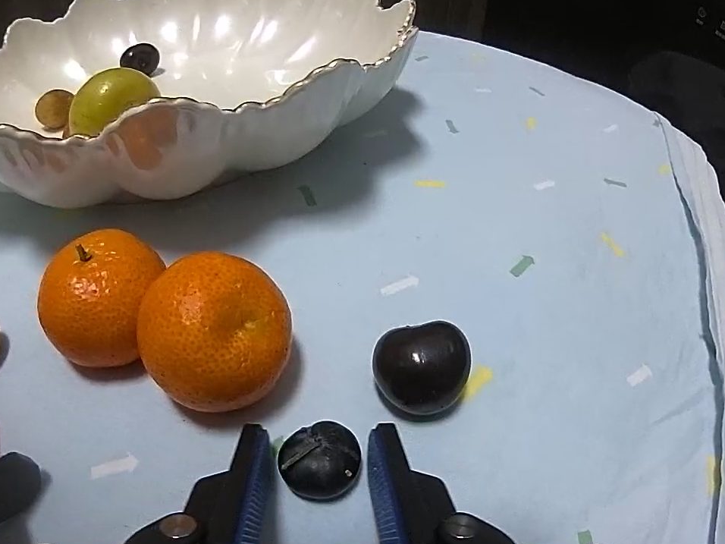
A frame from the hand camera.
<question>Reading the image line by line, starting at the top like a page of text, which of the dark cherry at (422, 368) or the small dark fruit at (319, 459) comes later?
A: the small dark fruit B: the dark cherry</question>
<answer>A</answer>
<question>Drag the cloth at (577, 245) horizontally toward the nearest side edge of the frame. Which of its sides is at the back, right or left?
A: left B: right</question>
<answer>A</answer>
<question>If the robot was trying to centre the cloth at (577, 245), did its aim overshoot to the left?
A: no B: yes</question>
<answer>B</answer>
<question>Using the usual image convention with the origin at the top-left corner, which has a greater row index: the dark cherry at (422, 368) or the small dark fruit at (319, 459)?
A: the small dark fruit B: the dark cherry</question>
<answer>A</answer>
